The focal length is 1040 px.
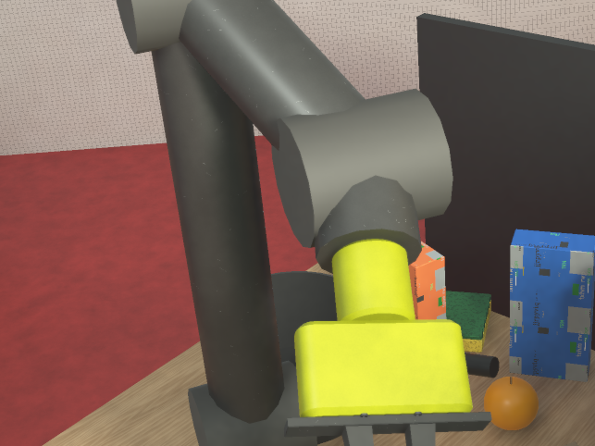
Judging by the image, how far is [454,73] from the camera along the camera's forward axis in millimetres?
1561

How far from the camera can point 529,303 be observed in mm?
1208

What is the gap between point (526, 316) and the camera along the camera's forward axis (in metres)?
1.22

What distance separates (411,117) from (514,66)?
2.678 feet

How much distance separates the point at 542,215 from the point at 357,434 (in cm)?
99.0

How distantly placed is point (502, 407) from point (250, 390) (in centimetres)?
34.0

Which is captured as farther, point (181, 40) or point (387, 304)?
point (181, 40)

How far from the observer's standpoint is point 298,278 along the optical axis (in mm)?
1303

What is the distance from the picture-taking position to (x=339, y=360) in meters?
0.65

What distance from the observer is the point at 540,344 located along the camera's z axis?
1232mm

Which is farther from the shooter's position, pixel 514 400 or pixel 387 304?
pixel 514 400

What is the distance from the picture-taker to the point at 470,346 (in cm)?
130.5

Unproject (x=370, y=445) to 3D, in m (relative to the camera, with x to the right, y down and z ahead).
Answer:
(0.045, 0.136, 0.635)

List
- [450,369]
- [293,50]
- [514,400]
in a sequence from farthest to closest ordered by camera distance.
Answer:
[514,400]
[293,50]
[450,369]

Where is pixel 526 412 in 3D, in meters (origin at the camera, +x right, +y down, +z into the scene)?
(0.254, 0.210, 1.148)

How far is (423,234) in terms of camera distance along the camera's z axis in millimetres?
2901

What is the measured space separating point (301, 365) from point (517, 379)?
0.58 m
